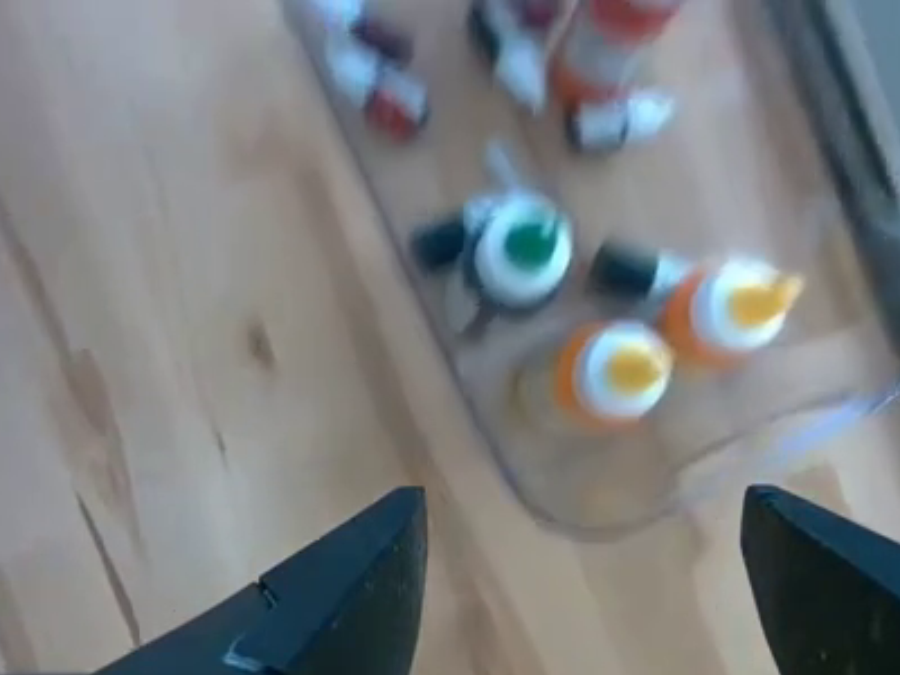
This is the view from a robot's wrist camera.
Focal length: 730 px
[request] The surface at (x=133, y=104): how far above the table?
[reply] Relative to the table, the height of the surface at (x=133, y=104) is 0.0 centimeters.
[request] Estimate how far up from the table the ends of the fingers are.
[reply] The fingertips are 20.7 centimeters off the table.
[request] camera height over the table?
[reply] The camera is 31.2 centimeters above the table.
